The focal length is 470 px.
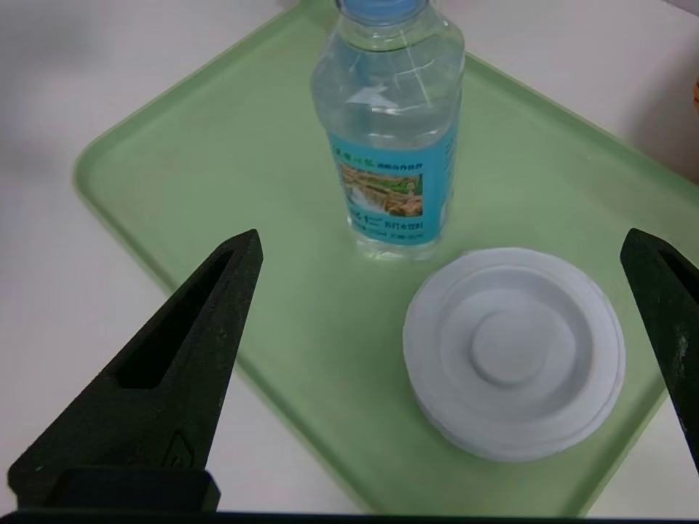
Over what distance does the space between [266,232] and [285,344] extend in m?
0.077

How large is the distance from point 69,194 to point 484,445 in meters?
0.321

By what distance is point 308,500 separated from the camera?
23.6 cm

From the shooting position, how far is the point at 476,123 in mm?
329

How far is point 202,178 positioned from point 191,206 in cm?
2.3

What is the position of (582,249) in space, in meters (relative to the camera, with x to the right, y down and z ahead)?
(0.141, -0.007, 0.273)

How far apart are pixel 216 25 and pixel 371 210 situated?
0.279m

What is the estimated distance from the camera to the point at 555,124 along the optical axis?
319 mm

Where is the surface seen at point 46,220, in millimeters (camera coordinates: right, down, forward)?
(-205, -28, 342)

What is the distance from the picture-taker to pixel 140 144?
360mm

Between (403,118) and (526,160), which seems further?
(526,160)

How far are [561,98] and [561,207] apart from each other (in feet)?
0.322

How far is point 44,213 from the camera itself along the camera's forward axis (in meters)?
0.345

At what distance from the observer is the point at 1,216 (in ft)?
1.146

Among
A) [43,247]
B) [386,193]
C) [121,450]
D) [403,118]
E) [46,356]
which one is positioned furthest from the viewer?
[43,247]

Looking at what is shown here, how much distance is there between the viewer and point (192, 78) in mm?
376

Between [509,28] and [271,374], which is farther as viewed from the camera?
[509,28]

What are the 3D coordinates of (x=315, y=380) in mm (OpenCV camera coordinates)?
(-18, 65, 262)

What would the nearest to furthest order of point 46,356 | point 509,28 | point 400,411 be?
1. point 400,411
2. point 46,356
3. point 509,28

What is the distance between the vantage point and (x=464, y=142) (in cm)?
32.3

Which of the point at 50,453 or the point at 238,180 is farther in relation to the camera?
the point at 238,180

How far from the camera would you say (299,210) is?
1.034ft

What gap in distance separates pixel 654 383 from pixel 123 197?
35.0 cm
